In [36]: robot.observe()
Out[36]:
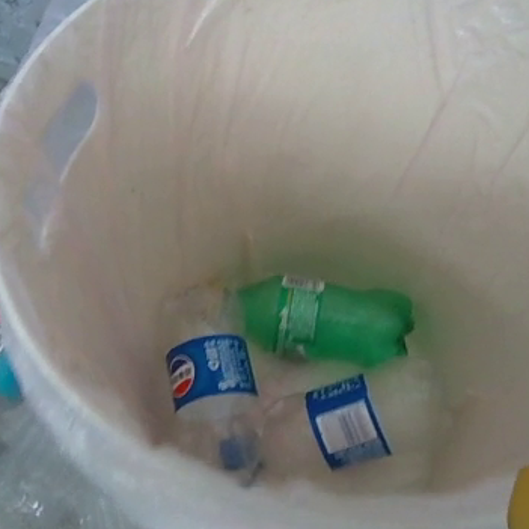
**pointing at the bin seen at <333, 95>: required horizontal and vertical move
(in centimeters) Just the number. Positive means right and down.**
7.0, -2.1

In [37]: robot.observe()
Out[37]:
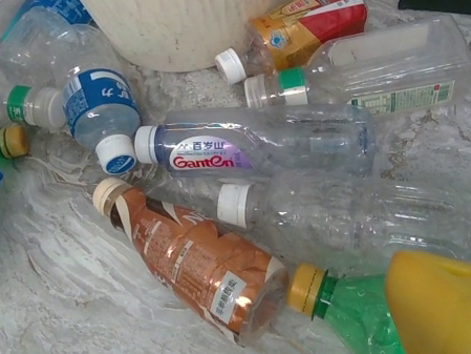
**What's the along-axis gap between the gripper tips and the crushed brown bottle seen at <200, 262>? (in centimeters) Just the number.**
12.3

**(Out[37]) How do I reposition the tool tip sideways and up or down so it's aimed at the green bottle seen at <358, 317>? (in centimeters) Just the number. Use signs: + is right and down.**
9.9, 12.6

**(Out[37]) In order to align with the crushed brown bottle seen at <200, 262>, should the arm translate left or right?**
right

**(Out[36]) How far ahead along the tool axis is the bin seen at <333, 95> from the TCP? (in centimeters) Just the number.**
28.7

